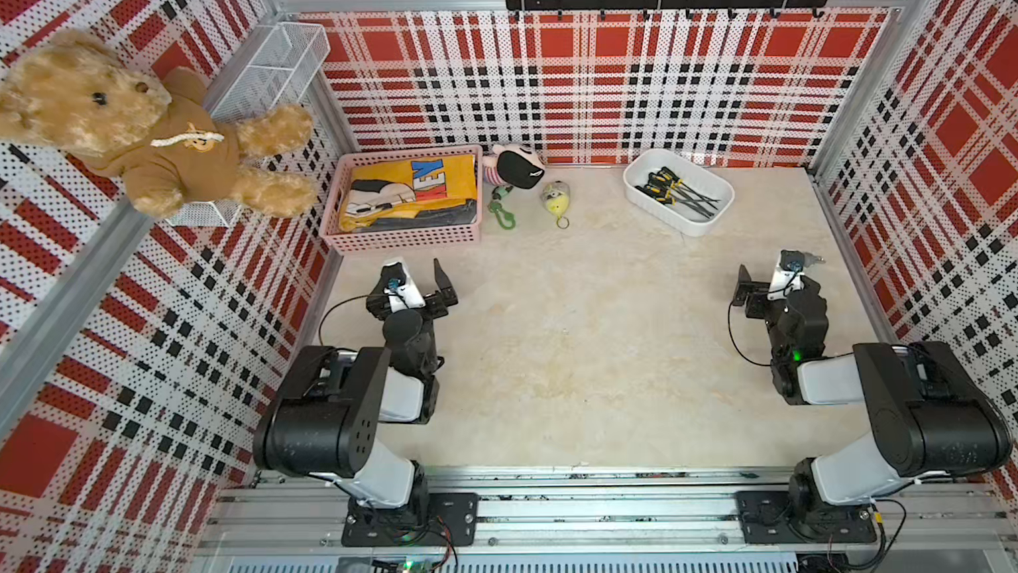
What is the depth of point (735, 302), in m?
0.89
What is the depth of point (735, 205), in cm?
108.4
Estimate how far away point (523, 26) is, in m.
0.99
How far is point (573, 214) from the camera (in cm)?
116.5
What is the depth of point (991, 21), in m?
0.77
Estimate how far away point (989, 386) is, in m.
0.78
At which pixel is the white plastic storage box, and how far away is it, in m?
(690, 197), 1.179 m
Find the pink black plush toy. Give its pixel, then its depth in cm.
(507, 165), 109.5 cm
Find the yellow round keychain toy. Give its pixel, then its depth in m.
(555, 194), 1.125 m
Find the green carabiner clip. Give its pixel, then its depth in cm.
(508, 220), 113.6 cm
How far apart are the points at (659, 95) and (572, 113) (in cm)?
21.0
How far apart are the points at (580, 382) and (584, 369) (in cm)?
2.4
